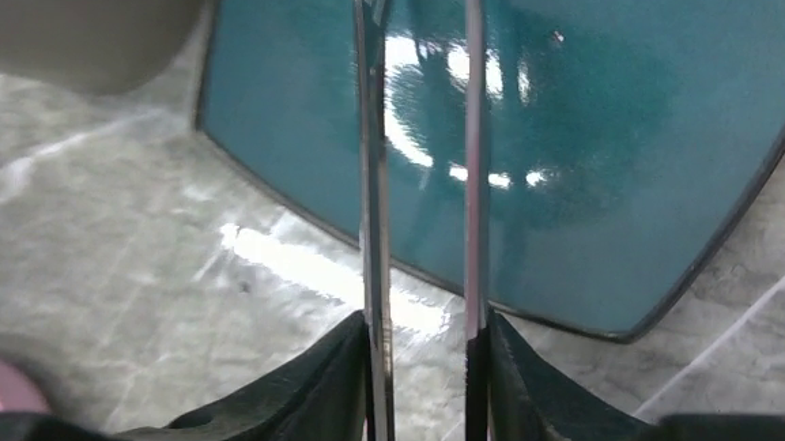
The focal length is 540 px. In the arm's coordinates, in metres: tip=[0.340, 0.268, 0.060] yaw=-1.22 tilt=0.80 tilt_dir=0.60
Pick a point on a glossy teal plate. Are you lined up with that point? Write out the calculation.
Glossy teal plate: at (660, 64)
Going straight down, the gripper lands at: (465, 296)
Offset right in the image ~ 0.063 m
Offset up in the image ~ 0.075 m
Image right, in the arm's axes = (cos(yaw), sin(yaw)) = (cos(-1.22), sin(-1.22)) = (0.344, -0.939)
Image up, in the arm's axes = (-sin(yaw), cos(yaw)) = (0.939, 0.344)
Move = offset right * image right + offset up * image up = 0.063 * (0.344, -0.939) + 0.075 * (0.939, 0.344) = (0.092, -0.033) m
Target = tip + move = (0.340, 0.268) + (0.092, -0.033) = (0.432, 0.235) m
Distance to move = sqrt(0.092**2 + (-0.033)**2) = 0.098 m
Lined up (within 0.02 m)? 0.098 >= 0.02, so no
